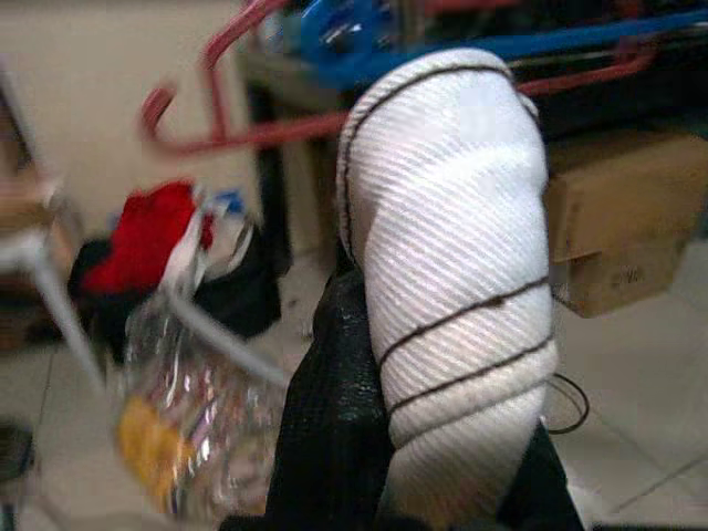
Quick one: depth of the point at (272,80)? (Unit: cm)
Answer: 89.9 cm.
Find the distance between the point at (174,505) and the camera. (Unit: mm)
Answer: 791 mm.
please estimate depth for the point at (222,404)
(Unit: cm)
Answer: 86.5 cm.
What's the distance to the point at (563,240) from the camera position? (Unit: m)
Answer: 1.069 m.
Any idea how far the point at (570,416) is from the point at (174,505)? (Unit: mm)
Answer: 810 mm.
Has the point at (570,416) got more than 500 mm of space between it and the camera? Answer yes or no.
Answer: Yes.
